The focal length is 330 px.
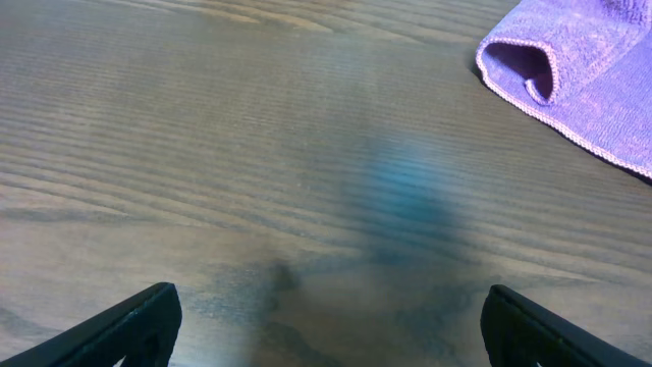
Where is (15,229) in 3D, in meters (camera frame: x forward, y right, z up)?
(0.187, -0.178, -0.026)

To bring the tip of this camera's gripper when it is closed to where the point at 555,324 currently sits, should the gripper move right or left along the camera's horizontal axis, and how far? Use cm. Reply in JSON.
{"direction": "right", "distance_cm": 4.9}

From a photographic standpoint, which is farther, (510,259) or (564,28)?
(564,28)

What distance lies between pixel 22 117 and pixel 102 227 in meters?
0.110

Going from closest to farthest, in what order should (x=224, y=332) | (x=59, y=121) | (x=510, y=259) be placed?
(x=224, y=332) → (x=510, y=259) → (x=59, y=121)

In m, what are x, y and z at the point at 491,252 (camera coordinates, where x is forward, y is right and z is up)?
(0.190, 0.094, -0.039)

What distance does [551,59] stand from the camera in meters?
0.214

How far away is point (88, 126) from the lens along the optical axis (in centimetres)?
22.1

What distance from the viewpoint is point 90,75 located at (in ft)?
0.795

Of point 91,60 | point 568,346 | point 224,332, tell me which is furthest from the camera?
point 91,60

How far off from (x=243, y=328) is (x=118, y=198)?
110 mm

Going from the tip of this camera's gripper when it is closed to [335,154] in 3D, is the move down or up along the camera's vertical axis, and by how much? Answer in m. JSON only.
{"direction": "up", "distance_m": 0.053}

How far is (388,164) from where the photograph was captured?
21.5cm

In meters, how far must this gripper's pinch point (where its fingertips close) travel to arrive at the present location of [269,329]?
0.088

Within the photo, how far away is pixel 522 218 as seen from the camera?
200mm

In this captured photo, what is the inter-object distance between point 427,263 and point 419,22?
0.208 meters

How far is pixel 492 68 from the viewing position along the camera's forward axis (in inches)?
9.72

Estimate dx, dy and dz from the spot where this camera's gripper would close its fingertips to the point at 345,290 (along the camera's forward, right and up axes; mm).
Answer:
(82, 10, -23)

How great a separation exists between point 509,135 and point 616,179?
72mm

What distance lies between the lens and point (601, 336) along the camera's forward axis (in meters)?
0.170

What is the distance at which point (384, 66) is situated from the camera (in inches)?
10.10

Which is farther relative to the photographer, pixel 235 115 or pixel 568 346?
pixel 235 115

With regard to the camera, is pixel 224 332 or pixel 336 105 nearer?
pixel 224 332

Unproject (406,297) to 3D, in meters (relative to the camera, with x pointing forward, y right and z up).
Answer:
(0.177, 0.042, -0.060)

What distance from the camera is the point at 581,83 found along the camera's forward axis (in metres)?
0.236

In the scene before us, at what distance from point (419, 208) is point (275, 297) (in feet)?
0.322
